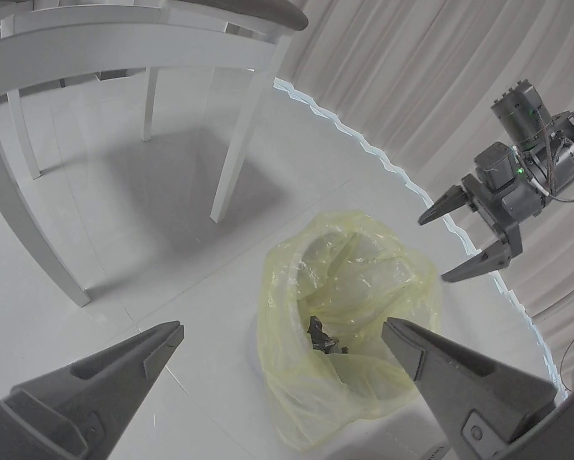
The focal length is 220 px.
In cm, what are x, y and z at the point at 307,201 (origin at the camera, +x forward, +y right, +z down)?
(71.1, 6.8, -9.1)

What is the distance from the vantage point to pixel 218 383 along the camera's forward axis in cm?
31.7

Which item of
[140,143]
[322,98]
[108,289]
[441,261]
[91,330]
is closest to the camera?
[91,330]

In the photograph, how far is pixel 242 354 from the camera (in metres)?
0.36

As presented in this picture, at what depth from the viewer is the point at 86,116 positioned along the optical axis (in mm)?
504

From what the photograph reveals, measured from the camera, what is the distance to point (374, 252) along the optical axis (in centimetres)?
34.7

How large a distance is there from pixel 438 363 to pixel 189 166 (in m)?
0.66

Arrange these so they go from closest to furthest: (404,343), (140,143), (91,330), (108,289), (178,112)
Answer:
1. (404,343)
2. (91,330)
3. (108,289)
4. (140,143)
5. (178,112)

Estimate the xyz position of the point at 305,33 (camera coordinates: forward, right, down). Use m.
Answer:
(1.204, 0.146, -1.381)

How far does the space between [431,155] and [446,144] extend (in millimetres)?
108

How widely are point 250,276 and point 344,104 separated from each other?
137.1cm

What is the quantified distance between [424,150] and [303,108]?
81.2 cm

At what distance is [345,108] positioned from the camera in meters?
1.33

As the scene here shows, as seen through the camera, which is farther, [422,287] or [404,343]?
[422,287]

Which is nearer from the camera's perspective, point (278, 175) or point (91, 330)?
point (91, 330)

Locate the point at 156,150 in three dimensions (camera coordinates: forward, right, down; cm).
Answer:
(56.0, -38.5, -23.2)

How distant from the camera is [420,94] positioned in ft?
3.35

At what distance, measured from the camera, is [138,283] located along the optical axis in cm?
35.2

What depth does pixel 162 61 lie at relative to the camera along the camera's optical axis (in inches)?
5.80

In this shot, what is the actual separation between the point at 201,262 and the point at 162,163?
1.068 feet

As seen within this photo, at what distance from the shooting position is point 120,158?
1.595ft

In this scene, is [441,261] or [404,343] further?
[441,261]

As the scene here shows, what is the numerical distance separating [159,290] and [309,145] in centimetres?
88.1
